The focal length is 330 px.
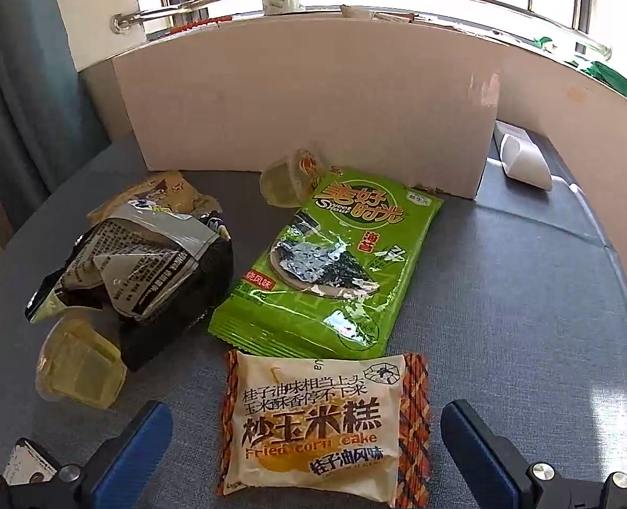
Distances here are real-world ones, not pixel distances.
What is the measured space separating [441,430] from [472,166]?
0.565 ft

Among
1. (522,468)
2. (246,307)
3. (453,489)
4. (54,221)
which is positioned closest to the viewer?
(522,468)

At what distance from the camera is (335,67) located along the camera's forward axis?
6.99 inches

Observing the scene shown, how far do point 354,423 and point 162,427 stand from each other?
0.07 metres

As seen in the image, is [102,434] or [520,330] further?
[520,330]

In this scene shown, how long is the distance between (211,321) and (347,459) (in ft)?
0.31

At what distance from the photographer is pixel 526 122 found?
362 mm

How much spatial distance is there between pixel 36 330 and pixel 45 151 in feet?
1.87

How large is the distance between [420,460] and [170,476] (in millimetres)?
96

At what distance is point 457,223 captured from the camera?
0.20 meters

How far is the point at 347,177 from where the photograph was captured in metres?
0.20

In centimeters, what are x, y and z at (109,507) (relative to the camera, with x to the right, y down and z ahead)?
(-5.1, 5.9, 4.9)

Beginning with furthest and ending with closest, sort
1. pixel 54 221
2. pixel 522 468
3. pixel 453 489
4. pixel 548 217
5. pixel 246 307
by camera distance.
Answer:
pixel 54 221 → pixel 548 217 → pixel 246 307 → pixel 453 489 → pixel 522 468

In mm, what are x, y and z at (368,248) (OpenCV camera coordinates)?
(27, -4, 163)

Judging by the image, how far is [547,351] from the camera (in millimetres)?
129

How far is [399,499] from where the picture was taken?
80 millimetres

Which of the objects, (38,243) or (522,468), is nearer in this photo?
(522,468)

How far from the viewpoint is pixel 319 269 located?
5.94 inches

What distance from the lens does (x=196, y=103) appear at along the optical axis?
0.21 metres

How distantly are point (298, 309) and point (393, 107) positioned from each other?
14.1 cm

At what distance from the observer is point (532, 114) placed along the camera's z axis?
13.77 inches

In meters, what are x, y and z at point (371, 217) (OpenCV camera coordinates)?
(0.032, -0.021, 0.180)

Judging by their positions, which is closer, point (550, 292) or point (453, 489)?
point (453, 489)
